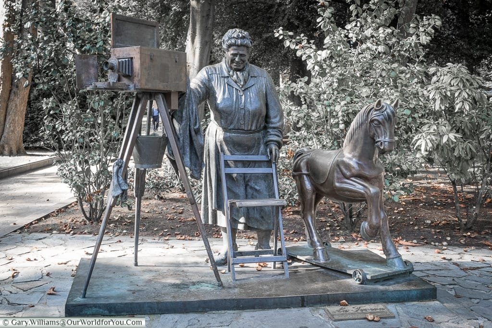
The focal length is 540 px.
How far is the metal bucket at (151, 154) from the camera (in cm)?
464.1
